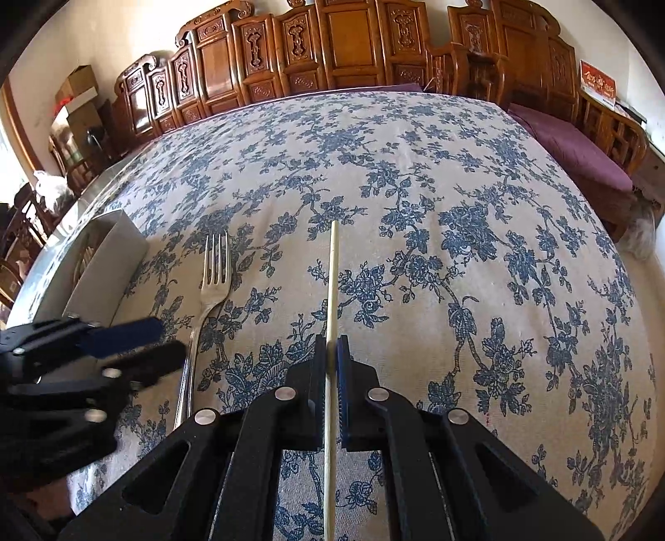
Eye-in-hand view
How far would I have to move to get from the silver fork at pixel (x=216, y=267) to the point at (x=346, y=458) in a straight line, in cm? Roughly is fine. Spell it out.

seventeen centimetres

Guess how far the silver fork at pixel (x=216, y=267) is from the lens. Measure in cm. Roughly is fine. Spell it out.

nineteen centimetres

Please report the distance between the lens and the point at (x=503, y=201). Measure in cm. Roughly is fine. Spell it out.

nineteen centimetres

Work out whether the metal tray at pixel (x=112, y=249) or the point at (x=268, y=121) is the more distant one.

the point at (x=268, y=121)

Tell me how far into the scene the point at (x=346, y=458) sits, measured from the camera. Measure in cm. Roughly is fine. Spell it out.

ten centimetres

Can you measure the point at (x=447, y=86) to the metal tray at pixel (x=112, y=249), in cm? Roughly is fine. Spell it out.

eighty-six centimetres

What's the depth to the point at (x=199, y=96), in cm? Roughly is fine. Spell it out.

one hundred two centimetres

